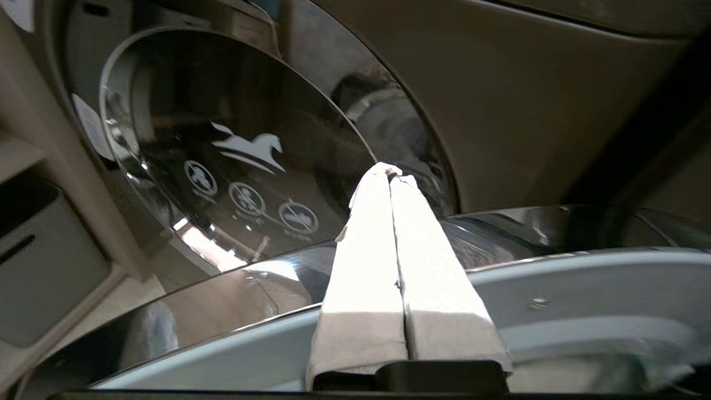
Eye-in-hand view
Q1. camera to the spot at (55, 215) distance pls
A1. 71.4 cm

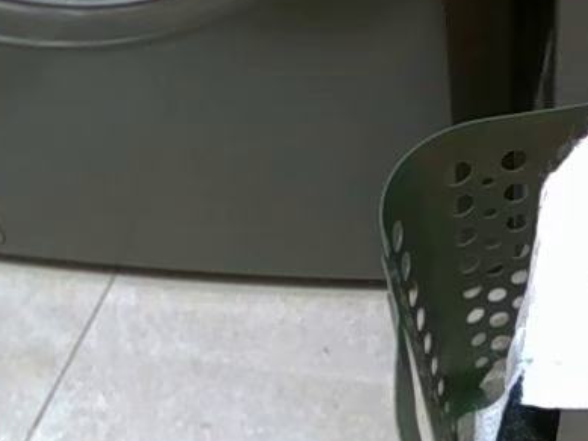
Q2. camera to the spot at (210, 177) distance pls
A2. 84.2 cm

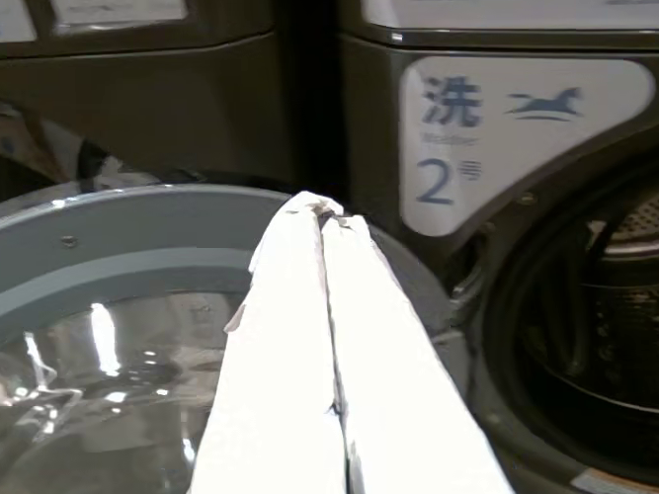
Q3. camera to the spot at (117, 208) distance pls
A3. 36.2 cm

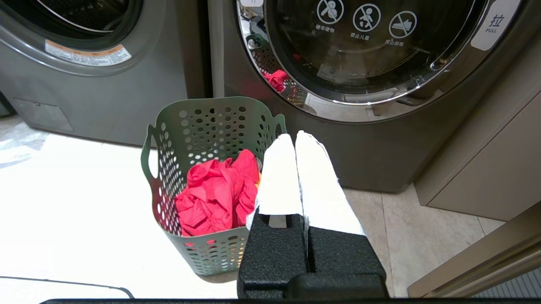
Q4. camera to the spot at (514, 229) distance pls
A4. 46.5 cm

